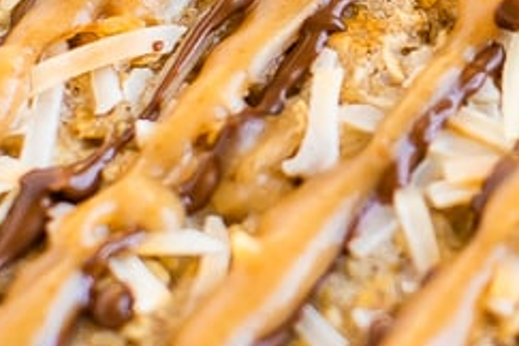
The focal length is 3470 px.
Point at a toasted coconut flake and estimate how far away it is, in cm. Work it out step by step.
Position in the image: (103, 54)
Edges: (33, 77), (180, 30)
Apparent size = √((180 - 33)² + (77 - 30)²) = 154 px
Physical size ≈ 2.1 cm
Distance = focal length × physical size / apparent size = 3470 × 2.1 / 154 = 47.3 cm
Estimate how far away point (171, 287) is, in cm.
45.3
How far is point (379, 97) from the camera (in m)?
0.470
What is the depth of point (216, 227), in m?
0.458
